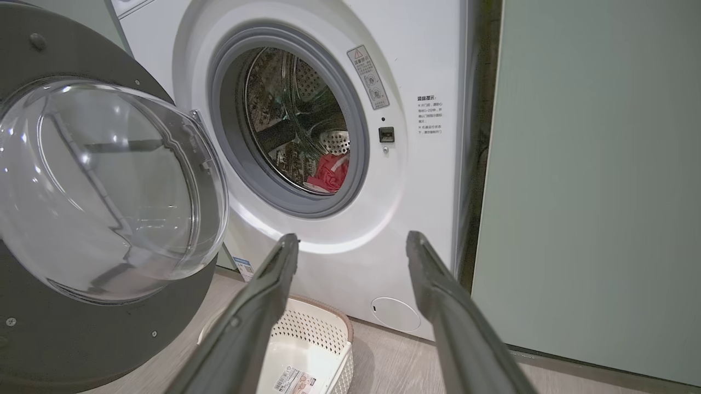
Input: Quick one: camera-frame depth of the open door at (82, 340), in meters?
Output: ~0.277m
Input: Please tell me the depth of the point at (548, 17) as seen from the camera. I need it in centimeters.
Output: ~24.6cm
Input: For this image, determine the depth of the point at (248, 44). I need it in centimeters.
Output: ~40.6cm
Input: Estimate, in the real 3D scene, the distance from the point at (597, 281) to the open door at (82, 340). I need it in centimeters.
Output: ~64.8cm
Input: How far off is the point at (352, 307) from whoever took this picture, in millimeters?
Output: ~634mm
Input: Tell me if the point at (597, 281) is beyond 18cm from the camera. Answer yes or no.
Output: yes
